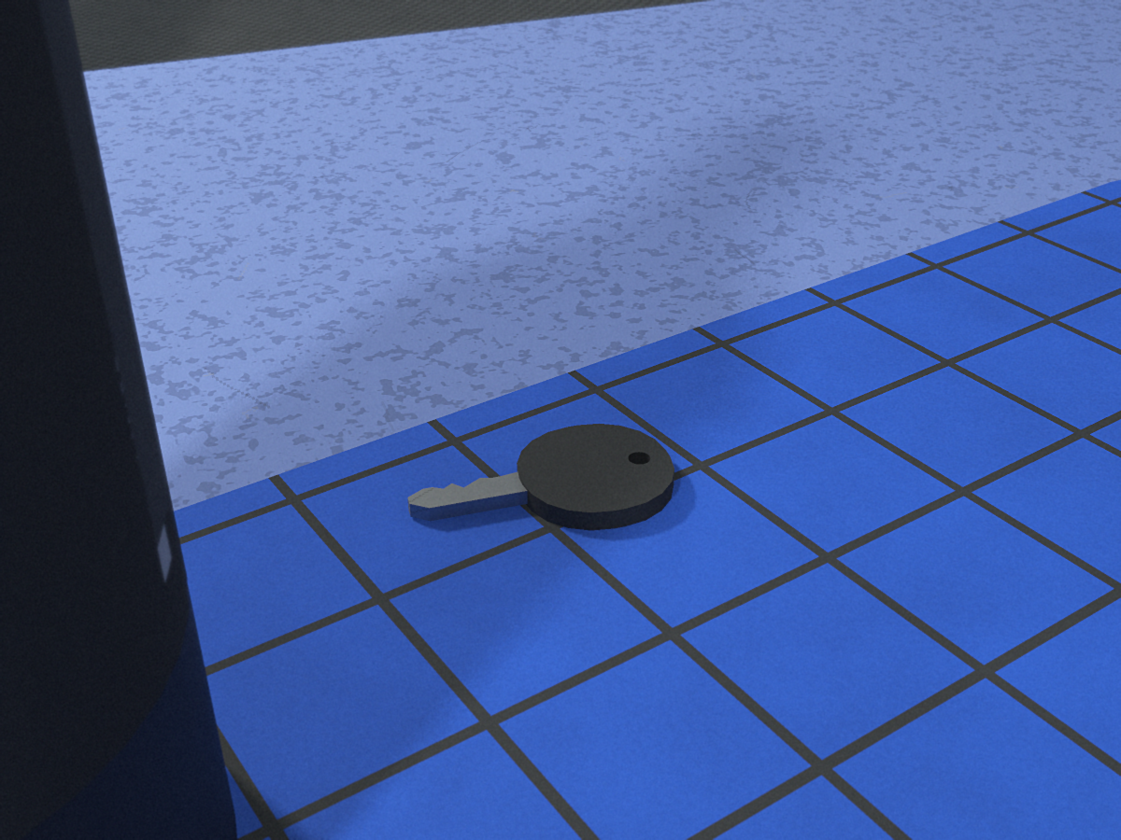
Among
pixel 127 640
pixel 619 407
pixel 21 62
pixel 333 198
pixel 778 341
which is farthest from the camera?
pixel 333 198

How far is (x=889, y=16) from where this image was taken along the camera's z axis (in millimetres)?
493

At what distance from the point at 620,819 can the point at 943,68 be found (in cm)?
34.0

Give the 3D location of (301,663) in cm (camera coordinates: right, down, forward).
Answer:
(-3.9, 3.6, 19.5)

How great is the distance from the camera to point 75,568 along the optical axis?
0.379 ft

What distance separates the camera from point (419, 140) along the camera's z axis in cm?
38.6

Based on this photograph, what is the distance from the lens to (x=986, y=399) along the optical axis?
0.257 m

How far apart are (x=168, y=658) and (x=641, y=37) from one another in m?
0.380

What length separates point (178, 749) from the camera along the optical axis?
0.140 metres

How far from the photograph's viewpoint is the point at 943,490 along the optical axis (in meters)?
0.231

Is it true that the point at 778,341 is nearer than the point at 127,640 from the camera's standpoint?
No

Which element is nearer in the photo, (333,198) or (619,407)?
(619,407)

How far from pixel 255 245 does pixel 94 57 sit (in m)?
2.432

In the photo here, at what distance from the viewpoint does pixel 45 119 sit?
0.104m

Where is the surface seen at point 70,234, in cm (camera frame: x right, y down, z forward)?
(-4.1, -1.5, 10.9)

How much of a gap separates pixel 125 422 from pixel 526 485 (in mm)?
111

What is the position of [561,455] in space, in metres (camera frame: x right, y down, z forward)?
(0.000, 0.006, 0.235)

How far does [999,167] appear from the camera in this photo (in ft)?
1.195

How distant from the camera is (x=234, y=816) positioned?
16.8 cm

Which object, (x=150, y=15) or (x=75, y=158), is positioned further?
(x=150, y=15)

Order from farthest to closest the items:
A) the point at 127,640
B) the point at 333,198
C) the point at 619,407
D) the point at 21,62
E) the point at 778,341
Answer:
the point at 333,198 > the point at 778,341 > the point at 619,407 > the point at 127,640 > the point at 21,62

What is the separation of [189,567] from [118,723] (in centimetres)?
9.1

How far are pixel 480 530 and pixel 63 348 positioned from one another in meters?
0.119
